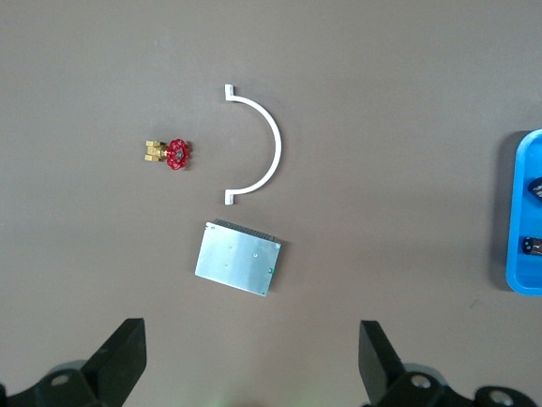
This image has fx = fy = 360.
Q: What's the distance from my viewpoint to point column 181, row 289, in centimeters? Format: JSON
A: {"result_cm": 67.8}
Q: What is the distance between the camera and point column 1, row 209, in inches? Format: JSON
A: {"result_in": 27.5}
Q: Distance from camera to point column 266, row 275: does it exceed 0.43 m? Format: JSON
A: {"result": true}
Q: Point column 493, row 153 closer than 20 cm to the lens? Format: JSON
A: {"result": false}
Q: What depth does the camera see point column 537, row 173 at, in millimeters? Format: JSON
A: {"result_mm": 565}
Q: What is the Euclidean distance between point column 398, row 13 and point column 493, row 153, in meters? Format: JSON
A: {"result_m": 0.268}
